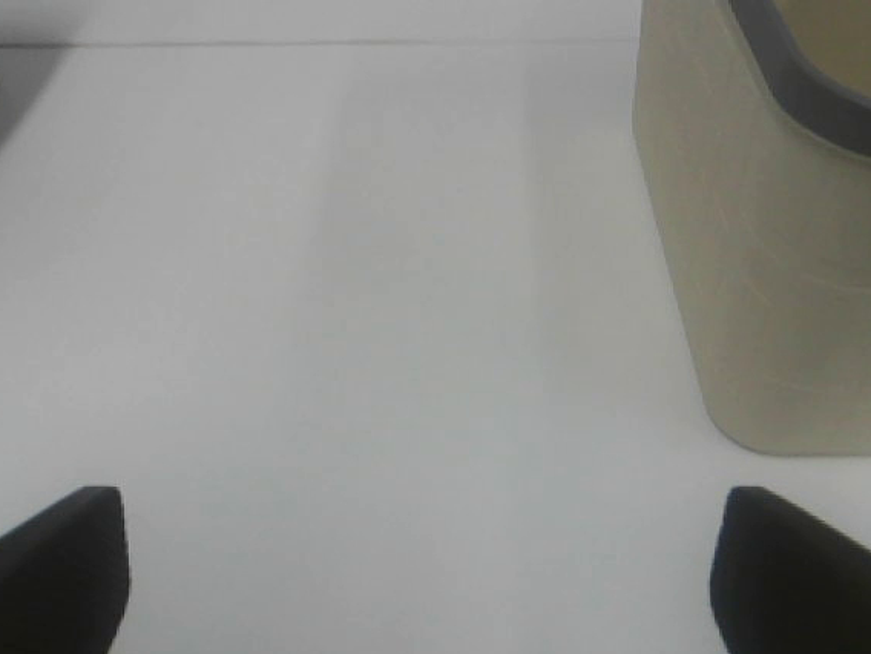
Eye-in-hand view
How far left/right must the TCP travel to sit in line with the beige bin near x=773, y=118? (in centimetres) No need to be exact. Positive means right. +14
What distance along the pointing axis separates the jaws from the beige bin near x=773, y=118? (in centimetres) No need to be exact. 20
